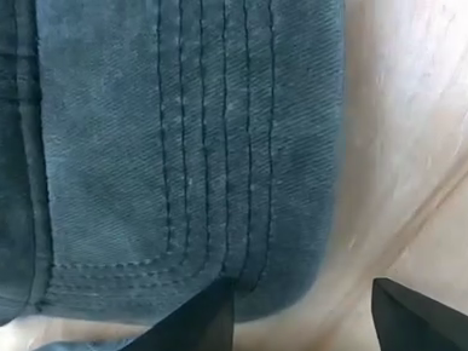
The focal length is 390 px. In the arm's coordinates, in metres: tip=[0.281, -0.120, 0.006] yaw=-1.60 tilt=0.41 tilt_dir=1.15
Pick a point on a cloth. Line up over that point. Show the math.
Cloth: pixel (128, 120)
Where the gripper would land: (298, 291)
Offset right in the image ≈ -0.035 m
Offset up in the image ≈ 0.046 m
Image right, in the arm's axes = (cos(yaw), sin(yaw)) = (cos(-1.60), sin(-1.60)) = (-0.029, -1.000)
Image up, in the arm's axes = (-sin(yaw), cos(yaw)) = (1.000, -0.029)
Move = offset right · image right + offset up · image up = -0.035 · (-0.029, -1.000) + 0.046 · (1.000, -0.029) = (0.047, 0.034) m
Target = tip + move = (0.281, -0.120) + (0.047, 0.034) = (0.328, -0.086) m
Length of the move = √(0.047² + 0.034²) = 0.058 m
Lined up before the move (within 0.02 m)? 0.058 ≥ 0.02, so no
